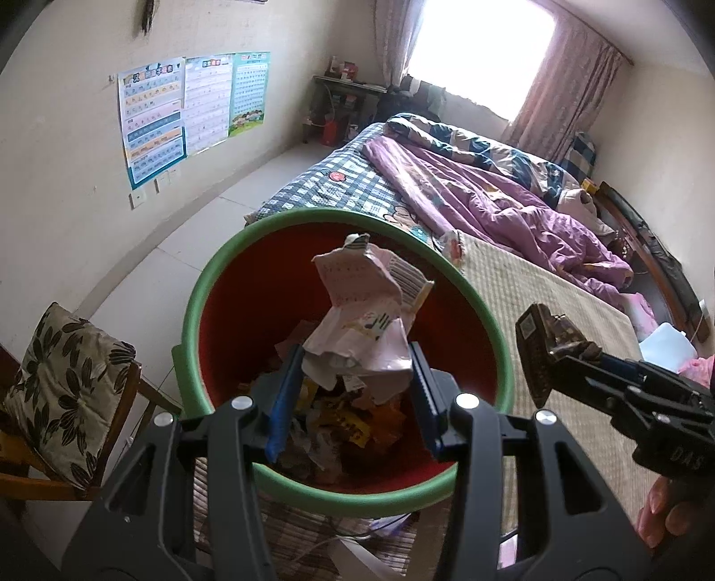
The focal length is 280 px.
distant one of the crumpled pink-and-white wrapper located at 362,313, the bed located at 588,309: The bed.
range to the green-rimmed trash bin located at 196,313: 0.149 meters.
measured depth of the point at 461,101: 2.178 meters.
the point at 183,98 camera distance: 0.938 meters.
